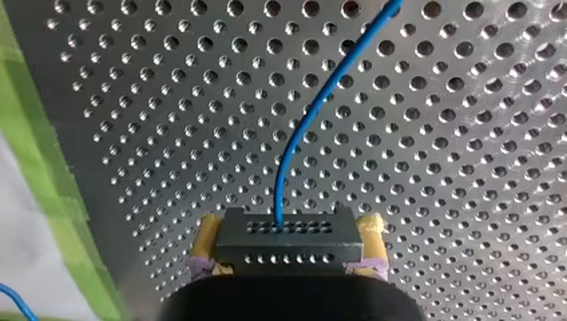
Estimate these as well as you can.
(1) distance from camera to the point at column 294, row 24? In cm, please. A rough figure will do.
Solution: 22 cm or so.
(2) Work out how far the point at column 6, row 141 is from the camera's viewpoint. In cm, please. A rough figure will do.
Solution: 30 cm or so.
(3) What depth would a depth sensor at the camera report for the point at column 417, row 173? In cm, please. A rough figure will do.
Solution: 27 cm.
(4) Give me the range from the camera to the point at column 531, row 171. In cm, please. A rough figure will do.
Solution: That's 26 cm.
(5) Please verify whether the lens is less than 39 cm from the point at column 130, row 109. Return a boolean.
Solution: true
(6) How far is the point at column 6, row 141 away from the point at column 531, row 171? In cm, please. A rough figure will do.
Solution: Straight line: 37 cm.
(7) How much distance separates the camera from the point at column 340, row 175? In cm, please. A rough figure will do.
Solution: Its depth is about 28 cm.
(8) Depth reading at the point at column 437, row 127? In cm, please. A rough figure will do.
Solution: Looks like 24 cm.
